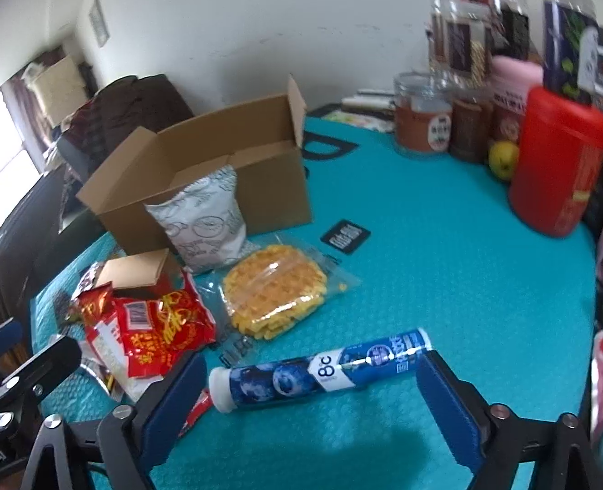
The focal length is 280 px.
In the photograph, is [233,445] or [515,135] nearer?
[233,445]

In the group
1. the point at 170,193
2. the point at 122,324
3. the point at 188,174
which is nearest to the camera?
the point at 122,324

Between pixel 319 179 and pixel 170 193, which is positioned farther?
pixel 319 179

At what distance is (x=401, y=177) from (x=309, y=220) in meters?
0.135

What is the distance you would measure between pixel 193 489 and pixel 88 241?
40.91 inches

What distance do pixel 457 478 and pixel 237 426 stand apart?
15.3 centimetres

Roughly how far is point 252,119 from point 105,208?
0.266 m

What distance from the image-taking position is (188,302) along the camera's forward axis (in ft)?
0.708

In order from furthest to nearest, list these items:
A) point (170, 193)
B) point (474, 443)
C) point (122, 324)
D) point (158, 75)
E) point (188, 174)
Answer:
1. point (158, 75)
2. point (188, 174)
3. point (170, 193)
4. point (122, 324)
5. point (474, 443)

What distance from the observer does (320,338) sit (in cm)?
20.1

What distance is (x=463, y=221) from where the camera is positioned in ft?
0.848

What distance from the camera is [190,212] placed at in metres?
0.224

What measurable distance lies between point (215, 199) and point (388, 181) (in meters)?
0.209

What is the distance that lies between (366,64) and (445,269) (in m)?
0.490

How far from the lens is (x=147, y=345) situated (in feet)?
0.633

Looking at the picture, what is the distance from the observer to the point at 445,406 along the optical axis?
74 mm

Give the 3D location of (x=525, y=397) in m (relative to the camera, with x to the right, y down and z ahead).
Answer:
(0.159, 0.103, 0.127)

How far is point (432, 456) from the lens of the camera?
122 mm

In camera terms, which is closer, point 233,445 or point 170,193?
point 233,445

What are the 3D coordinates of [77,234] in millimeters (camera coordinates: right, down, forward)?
(-830, -65, 796)

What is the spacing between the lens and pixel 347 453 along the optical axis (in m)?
0.136

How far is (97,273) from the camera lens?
0.266 meters

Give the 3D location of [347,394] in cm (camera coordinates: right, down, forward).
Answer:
(3.0, 9.9, 16.6)
